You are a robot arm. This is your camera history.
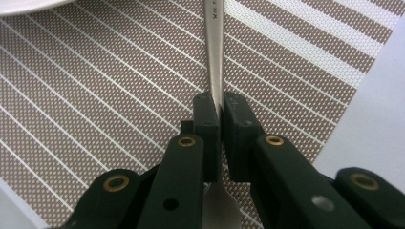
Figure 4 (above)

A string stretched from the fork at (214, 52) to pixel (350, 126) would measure 0.082 meters.
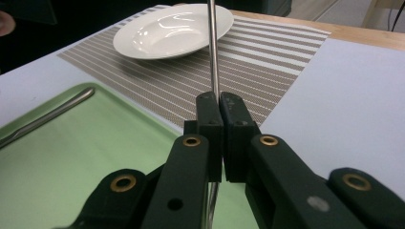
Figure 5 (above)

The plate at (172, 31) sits 0.418 meters from the camera.
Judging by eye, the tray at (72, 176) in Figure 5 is 0.212 meters from the camera.
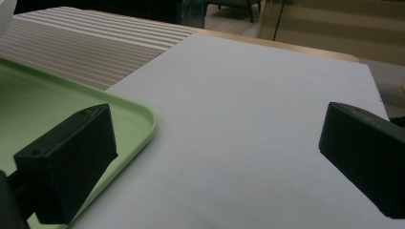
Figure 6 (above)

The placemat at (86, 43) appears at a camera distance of 0.395 meters.
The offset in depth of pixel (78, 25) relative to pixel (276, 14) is -0.870 meters.
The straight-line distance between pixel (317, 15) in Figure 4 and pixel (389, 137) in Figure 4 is 0.079 meters.
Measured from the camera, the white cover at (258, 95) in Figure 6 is 0.271 meters away.
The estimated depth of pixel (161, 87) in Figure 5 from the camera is 0.302 meters.
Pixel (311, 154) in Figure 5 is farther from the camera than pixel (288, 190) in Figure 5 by 0.153 meters.
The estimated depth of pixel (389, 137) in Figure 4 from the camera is 0.106 meters.
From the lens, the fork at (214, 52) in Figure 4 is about 0.113 meters away.
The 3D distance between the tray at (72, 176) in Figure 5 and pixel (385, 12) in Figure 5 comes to 1.681 meters.
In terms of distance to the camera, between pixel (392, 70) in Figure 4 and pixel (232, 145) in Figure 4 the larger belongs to pixel (392, 70) in Figure 4.
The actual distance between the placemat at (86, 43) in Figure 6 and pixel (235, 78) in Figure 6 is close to 0.297 meters.
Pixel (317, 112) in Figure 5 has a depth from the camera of 0.228 meters.
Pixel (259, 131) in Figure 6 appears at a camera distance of 0.218 meters.
